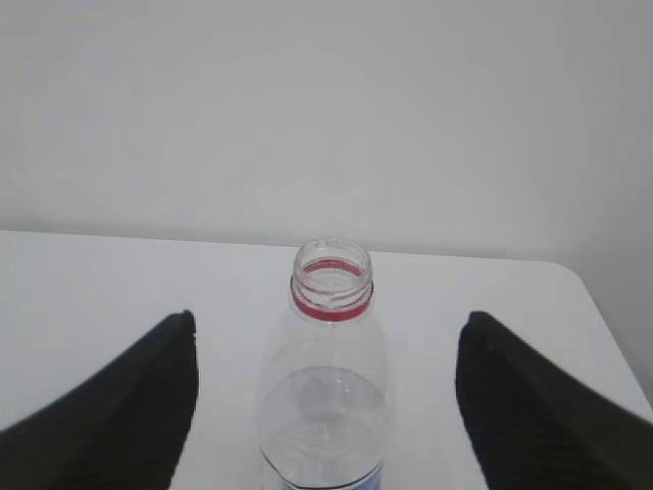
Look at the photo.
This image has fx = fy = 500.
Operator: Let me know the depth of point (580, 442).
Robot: Looks like 7.0 centimeters.
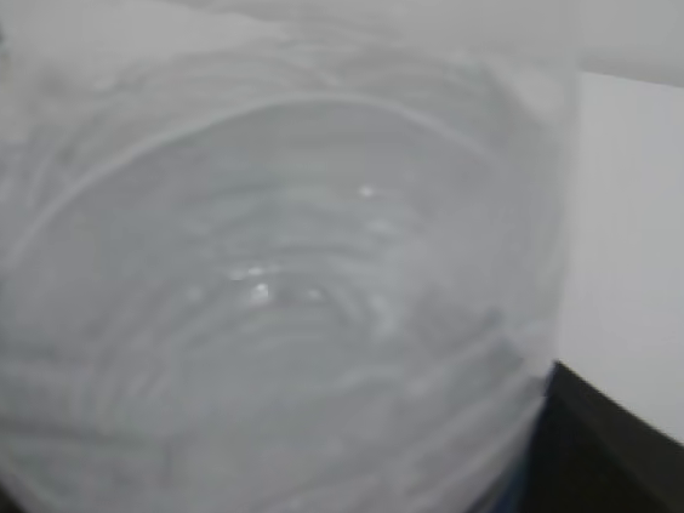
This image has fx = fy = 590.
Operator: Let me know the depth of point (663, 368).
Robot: Looks like 20.9 centimeters.
